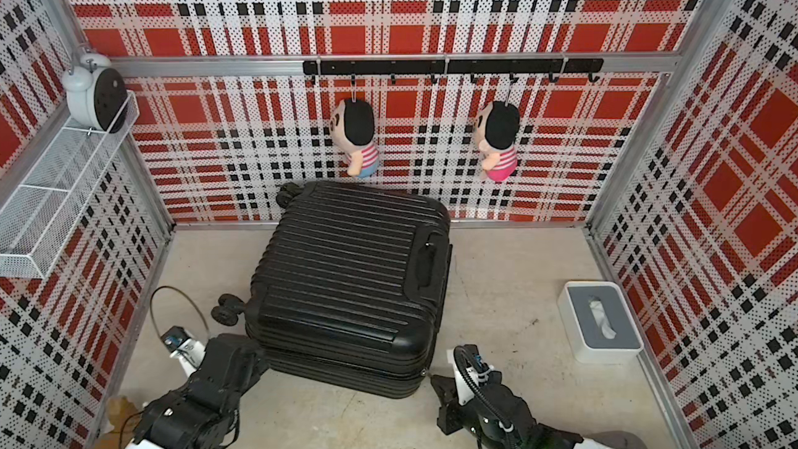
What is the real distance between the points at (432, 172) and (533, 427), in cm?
72.4
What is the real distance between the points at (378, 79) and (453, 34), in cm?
17.5
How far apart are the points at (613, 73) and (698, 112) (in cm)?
18.0
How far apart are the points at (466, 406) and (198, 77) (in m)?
0.837
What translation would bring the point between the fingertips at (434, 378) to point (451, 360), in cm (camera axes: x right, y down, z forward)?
1.7, -5.0, -7.6
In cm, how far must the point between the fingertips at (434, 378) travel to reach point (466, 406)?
11.2
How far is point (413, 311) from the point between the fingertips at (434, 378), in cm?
13.1
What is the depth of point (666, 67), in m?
0.916
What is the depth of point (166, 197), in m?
1.205
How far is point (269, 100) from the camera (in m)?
1.003
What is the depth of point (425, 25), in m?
0.874
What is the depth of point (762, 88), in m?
0.758
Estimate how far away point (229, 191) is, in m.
1.206
